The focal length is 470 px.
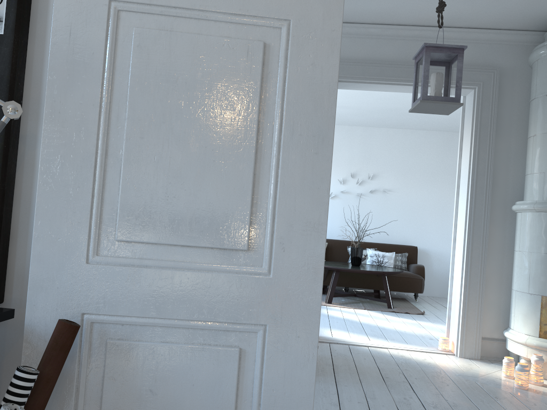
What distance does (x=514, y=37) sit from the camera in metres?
4.04

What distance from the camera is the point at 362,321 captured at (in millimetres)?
5328

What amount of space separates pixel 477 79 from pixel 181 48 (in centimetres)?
366

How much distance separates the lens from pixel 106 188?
3.56ft

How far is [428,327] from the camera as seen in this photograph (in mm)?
5266

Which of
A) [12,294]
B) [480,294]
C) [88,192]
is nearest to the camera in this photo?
[88,192]

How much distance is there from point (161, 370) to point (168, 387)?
4cm

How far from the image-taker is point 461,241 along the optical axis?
414 centimetres

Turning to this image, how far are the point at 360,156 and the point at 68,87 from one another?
24.2 feet

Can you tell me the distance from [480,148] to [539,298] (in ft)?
4.33

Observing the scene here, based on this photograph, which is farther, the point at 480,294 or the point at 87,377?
the point at 480,294

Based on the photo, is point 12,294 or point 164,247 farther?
point 12,294

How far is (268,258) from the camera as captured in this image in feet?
3.62

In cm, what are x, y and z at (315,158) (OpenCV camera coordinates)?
(10, -13, 111)

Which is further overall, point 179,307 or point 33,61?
point 33,61

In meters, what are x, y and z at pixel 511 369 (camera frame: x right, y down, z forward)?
(1.76, 1.15, 3.51)

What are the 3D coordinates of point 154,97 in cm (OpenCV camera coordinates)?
(-27, -27, 109)

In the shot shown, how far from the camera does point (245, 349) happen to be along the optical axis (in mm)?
1101

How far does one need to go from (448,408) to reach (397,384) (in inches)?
16.6

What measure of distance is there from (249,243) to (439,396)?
243cm

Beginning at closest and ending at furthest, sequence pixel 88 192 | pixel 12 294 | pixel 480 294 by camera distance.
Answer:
1. pixel 88 192
2. pixel 12 294
3. pixel 480 294

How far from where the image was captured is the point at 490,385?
330cm

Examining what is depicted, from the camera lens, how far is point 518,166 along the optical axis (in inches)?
161
